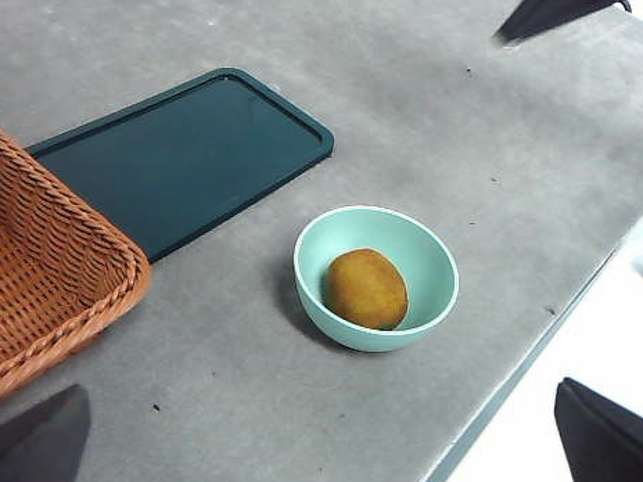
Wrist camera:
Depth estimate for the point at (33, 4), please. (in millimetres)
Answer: 713 millimetres
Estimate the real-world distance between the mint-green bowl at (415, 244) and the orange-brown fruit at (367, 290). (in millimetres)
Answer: 68 millimetres
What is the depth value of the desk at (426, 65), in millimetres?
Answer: 758 millimetres
